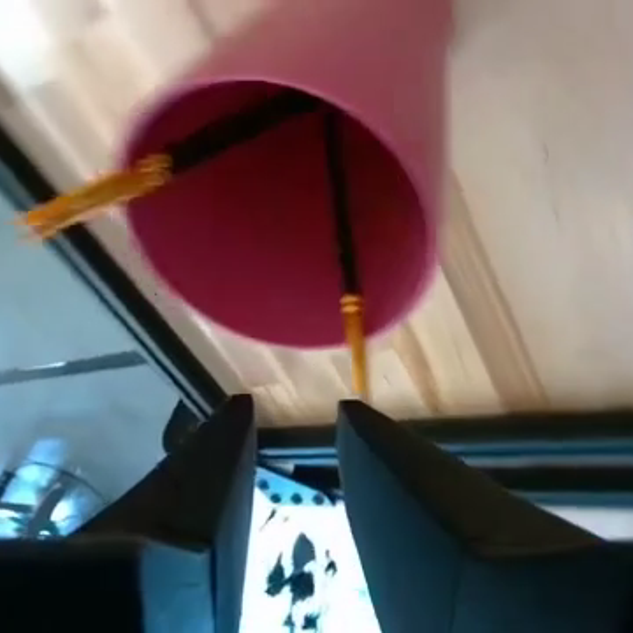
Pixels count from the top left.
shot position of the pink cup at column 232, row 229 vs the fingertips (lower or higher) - higher
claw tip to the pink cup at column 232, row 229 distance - 0.074 meters
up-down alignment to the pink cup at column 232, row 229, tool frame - up 0.024 meters
